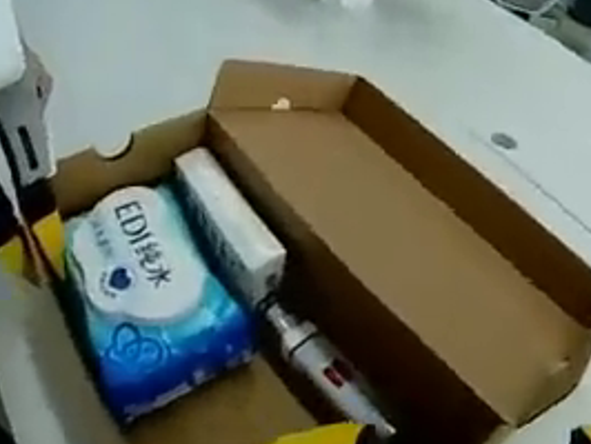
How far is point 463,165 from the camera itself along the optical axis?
0.357 metres

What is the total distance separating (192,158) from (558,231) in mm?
376

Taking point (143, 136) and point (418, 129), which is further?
point (418, 129)

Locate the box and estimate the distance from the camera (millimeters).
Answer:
(441,278), 284 millimeters

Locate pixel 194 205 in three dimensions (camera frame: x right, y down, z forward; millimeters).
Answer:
(-73, -12, 332)

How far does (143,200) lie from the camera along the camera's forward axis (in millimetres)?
317

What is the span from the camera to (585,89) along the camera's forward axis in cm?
77.8

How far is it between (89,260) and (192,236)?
3.32 inches

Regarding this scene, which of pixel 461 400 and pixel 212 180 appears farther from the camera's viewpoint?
pixel 212 180

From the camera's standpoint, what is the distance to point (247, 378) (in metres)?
0.298

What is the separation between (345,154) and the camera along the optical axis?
373 mm

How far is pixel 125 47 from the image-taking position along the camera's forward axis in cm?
58.9

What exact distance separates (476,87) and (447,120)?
0.145 m

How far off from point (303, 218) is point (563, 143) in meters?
0.503

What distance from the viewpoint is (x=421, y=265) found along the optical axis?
0.939ft

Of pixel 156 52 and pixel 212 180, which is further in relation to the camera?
pixel 156 52

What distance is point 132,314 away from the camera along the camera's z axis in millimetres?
255

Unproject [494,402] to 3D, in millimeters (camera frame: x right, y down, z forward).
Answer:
(93, 91, 204)
